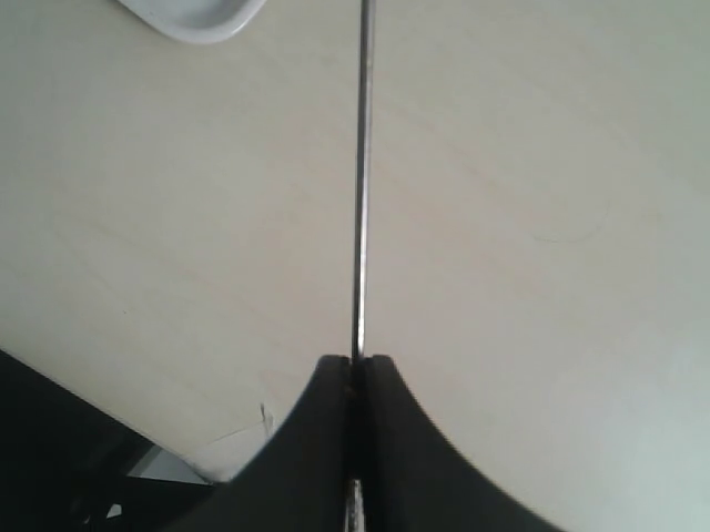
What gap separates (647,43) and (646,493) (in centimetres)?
24.2

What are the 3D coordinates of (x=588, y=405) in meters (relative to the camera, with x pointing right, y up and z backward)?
(0.125, -0.086, -0.293)

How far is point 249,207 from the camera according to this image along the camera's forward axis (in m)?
0.28

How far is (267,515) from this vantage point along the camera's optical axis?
2.47 inches

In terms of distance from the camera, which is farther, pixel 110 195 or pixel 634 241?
pixel 634 241

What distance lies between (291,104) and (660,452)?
27.0cm

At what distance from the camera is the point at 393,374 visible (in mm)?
106

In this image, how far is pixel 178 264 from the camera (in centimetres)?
27.3

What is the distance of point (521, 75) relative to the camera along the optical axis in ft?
0.95

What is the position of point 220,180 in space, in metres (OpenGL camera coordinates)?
(-0.067, 0.032, -0.275)

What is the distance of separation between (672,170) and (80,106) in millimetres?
308

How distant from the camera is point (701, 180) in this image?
0.985 ft

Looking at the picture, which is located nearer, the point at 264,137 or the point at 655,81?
the point at 264,137

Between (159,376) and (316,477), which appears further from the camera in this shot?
(159,376)

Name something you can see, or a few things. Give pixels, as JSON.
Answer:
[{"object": "metal skewer", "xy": [361, 166]}]

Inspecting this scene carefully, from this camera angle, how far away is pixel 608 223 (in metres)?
0.29

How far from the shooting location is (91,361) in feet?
0.88

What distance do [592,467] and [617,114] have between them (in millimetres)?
189
